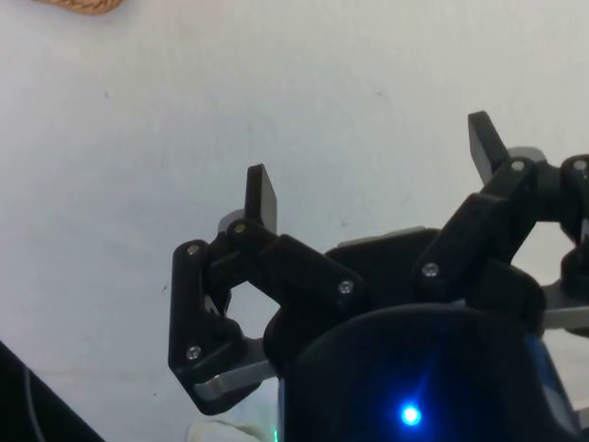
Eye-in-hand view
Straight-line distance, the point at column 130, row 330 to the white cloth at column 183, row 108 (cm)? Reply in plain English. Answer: A string stretched from the point at column 130, row 330 to the white cloth at column 183, row 108 would measure 32.7 cm.
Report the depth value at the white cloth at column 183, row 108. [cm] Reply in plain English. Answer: In camera coordinates, the white cloth at column 183, row 108 has a depth of 55.6 cm.
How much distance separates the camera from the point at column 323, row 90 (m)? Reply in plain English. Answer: Seen from the camera, the point at column 323, row 90 lies at a depth of 0.554 m.
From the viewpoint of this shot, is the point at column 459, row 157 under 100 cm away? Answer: yes
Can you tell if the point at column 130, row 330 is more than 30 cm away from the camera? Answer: yes
